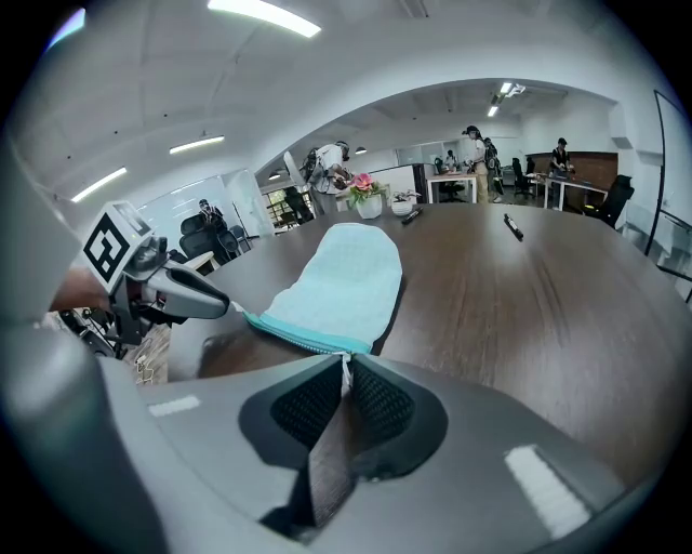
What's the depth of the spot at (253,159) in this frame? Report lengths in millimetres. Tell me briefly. The depth of the spot at (253,159) is 3687 mm.
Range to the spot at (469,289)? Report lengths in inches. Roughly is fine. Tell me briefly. The distance from the camera to the spot at (469,289) is 6 in.
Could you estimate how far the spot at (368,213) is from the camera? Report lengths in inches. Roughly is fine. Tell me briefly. The spot at (368,213) has a depth from the camera of 20 in.
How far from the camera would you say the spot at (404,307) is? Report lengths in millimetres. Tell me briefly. Along the camera's viewing axis, the spot at (404,307) is 161 mm out.
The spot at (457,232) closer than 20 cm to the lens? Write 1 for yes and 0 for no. 0
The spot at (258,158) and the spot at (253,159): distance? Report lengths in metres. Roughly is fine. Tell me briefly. The Euclidean distance from the spot at (258,158) to the spot at (253,159) measures 0.30 m.
